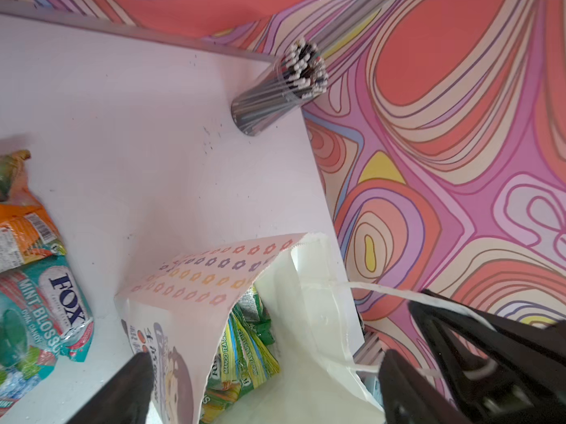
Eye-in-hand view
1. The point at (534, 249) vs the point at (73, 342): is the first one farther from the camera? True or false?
True.
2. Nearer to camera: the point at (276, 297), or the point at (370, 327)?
point at (276, 297)
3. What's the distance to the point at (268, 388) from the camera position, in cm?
34.9
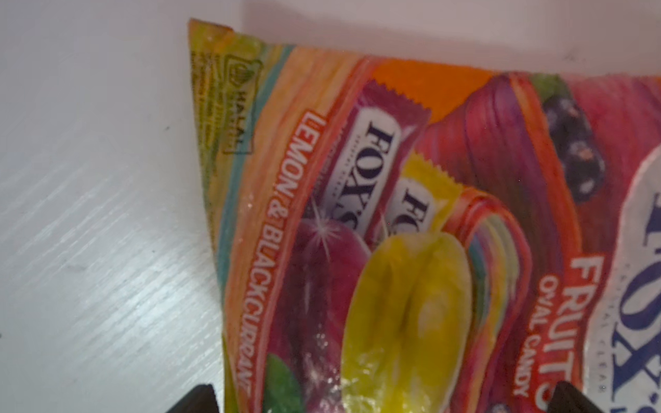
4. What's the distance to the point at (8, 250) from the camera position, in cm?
11.1
